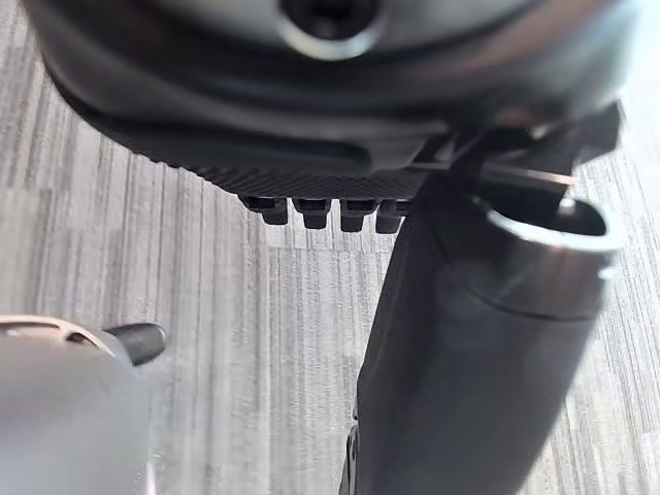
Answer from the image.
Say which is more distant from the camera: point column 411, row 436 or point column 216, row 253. Point column 216, row 253
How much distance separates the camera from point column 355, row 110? Approximately 4.3 cm
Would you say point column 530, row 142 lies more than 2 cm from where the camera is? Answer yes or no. Yes
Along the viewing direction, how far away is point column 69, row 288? Approximately 49.4 cm
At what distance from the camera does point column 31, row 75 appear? Approximately 53.5 cm
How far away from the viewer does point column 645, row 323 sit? Approximately 87.5 cm
